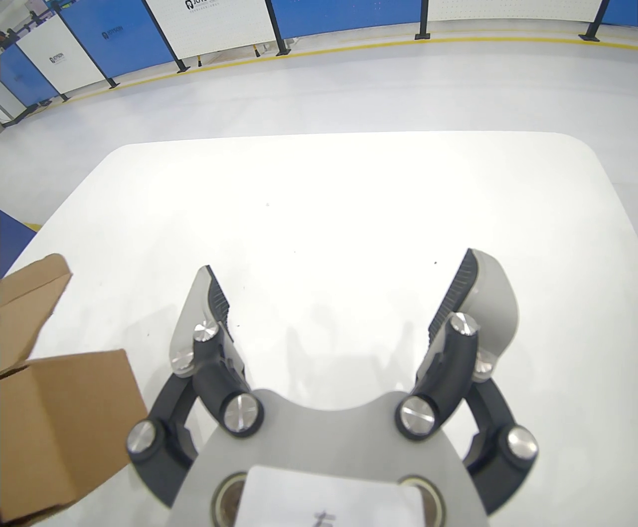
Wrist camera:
Q: Please determine whether the point at (104,207) is closer to the camera than the point at (375,55). Write 1 for yes and 0 for no.
A: 1
Q: Please determine whether the point at (490,440) is closer to the camera than the point at (404,18). Write 1 for yes and 0 for no.
A: 1
Q: Please determine whether the point at (94,135) is closer to the camera than the point at (296,93). Write 1 for yes and 0 for no.
A: 0
